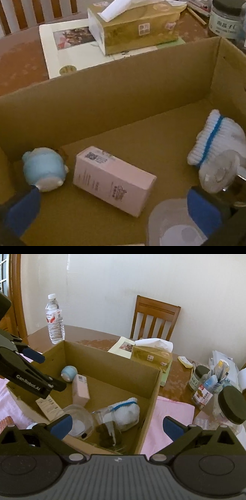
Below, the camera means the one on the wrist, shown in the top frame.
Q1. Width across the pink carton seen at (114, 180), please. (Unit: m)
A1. 0.044 m

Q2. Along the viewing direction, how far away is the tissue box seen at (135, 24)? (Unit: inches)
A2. 14.5 in

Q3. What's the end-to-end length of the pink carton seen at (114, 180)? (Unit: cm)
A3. 7.6 cm

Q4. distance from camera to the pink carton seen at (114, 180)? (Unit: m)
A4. 0.241 m

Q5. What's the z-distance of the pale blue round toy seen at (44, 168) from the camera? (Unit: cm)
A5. 25.1 cm

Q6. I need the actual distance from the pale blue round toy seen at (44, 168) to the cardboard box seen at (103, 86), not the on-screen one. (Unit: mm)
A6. 100 mm

